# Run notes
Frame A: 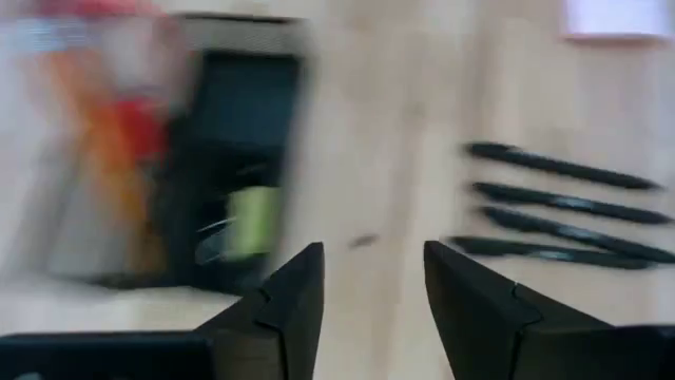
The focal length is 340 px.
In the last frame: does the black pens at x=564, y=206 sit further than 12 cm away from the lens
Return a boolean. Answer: true
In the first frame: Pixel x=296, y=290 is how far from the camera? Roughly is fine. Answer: 7 cm
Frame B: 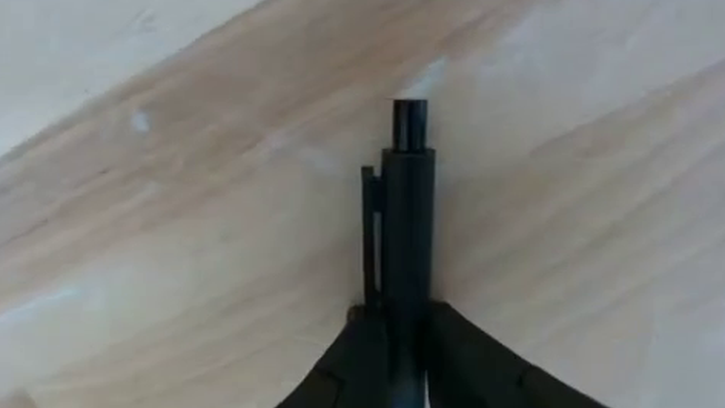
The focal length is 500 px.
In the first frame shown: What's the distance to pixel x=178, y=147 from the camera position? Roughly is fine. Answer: 26 cm
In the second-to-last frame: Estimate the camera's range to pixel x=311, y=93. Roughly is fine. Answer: 30 cm
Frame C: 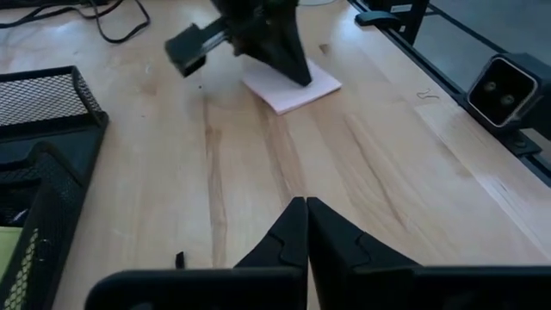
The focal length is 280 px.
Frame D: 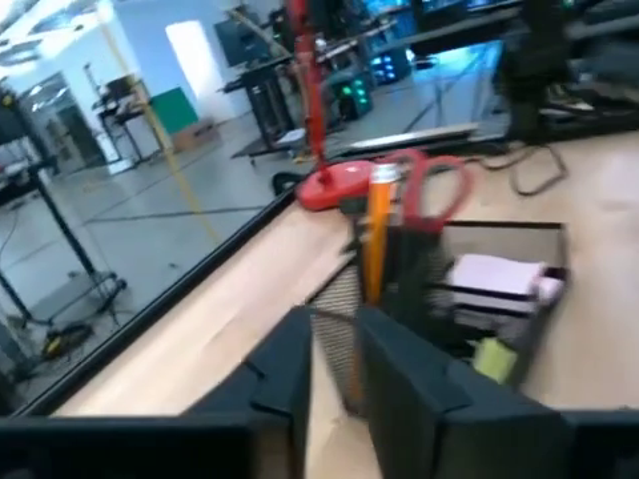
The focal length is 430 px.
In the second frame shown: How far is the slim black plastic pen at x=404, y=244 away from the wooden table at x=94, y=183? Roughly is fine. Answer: 5 cm
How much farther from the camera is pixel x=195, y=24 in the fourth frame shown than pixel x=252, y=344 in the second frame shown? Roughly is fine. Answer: 515 cm
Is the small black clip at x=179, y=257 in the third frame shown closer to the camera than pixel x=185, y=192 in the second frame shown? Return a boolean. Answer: false
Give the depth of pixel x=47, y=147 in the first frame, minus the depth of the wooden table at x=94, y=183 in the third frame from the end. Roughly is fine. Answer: 22 cm
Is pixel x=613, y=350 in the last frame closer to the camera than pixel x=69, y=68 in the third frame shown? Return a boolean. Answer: false
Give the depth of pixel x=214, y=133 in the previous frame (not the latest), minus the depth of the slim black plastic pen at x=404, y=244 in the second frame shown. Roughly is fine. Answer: 16 cm
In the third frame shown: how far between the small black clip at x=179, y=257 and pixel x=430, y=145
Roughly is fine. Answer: 20 cm
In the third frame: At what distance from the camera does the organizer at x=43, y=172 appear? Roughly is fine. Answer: 16 cm
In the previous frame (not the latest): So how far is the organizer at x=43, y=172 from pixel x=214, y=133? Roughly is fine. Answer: 12 cm
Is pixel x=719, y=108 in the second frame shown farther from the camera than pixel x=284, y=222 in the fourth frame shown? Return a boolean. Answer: false
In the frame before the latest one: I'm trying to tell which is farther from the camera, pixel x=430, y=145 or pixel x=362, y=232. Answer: pixel x=430, y=145
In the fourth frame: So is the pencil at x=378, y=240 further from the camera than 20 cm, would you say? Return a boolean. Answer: true
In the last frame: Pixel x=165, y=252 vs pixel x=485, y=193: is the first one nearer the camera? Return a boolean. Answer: false
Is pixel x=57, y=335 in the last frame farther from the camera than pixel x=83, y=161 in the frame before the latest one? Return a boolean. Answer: true
